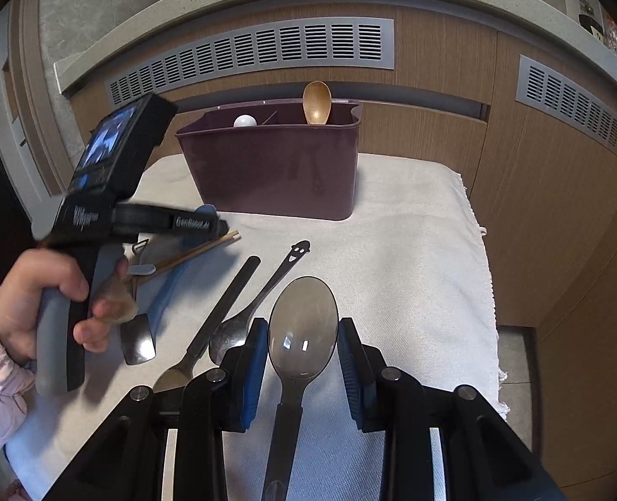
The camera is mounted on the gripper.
estimated depth of pixel (x=191, y=349):
17.0 cm.
pixel (x=178, y=248) depth (from camera):
25.2 cm.
distance from pixel (x=278, y=260) to pixel (x=366, y=469):
18.1 cm.
pixel (x=366, y=469) range from camera:
10.6 cm.
pixel (x=326, y=280) range from camera:
21.0 cm.
pixel (x=169, y=453) camera depth:
11.0 cm.
distance camera to pixel (x=278, y=260):
23.2 cm.
